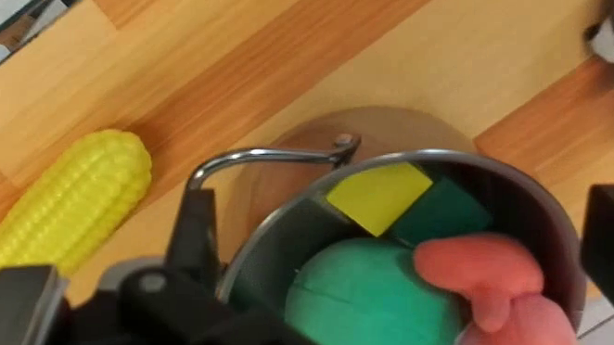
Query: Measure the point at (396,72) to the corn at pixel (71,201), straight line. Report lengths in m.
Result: 0.132 metres
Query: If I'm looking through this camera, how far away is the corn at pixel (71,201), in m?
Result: 0.237 metres
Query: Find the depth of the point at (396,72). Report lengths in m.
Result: 0.271 metres
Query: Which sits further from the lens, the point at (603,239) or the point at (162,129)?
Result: The point at (162,129)
